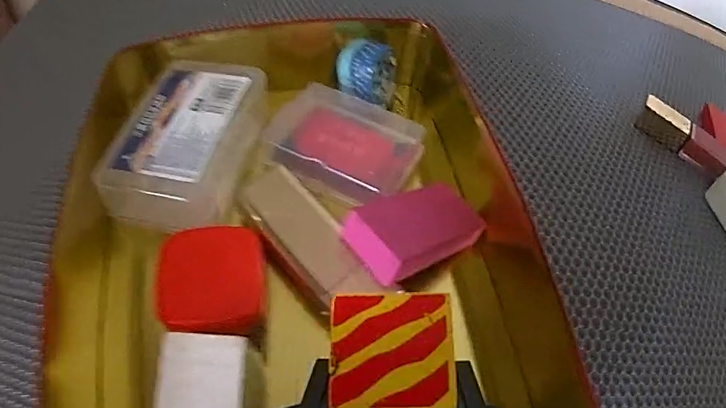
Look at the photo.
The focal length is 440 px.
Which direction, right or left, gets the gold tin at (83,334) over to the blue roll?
Right.

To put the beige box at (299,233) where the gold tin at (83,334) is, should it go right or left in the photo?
Left.

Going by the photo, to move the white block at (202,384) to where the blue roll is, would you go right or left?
Right.

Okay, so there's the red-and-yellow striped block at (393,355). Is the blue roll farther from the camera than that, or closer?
Farther.

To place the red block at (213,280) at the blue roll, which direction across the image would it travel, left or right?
Right.

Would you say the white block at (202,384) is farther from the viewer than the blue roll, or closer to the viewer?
Closer.

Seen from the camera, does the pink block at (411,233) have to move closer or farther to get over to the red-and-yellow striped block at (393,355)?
Closer.

